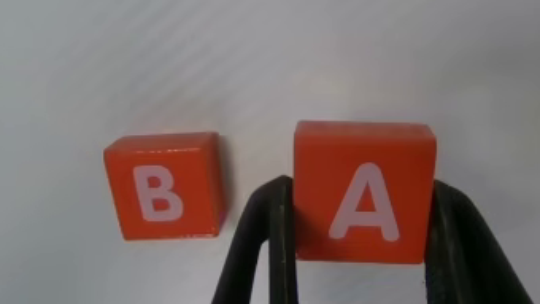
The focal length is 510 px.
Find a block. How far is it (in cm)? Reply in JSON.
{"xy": [361, 161], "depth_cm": 10.7}
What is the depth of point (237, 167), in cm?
16.2
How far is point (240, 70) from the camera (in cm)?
15.0
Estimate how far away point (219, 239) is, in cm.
17.3
